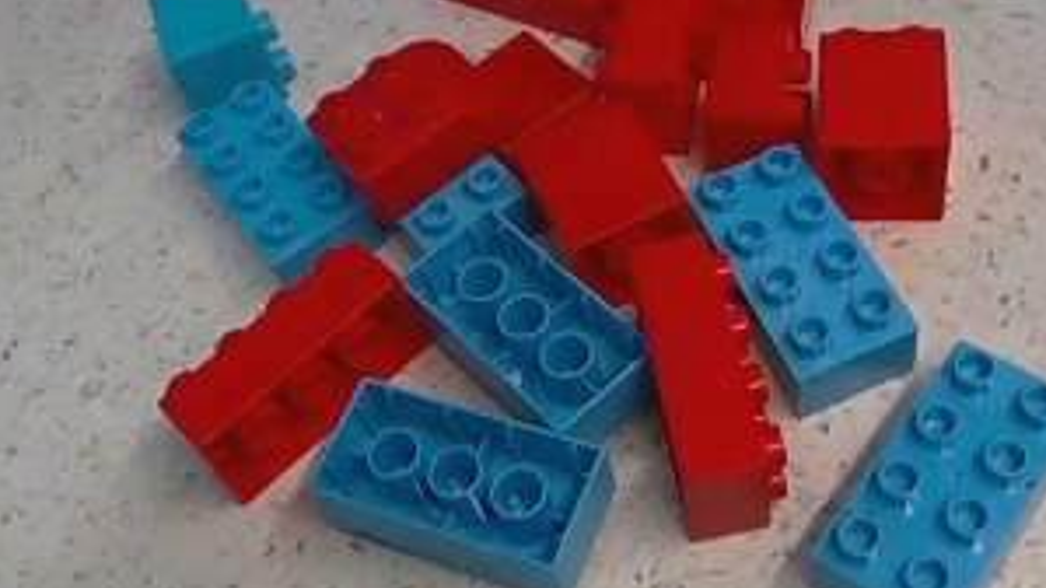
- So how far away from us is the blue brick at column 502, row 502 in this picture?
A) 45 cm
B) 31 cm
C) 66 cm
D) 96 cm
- B
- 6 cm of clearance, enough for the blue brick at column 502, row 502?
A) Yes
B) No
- A
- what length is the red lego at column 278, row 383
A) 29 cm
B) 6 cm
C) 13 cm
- B
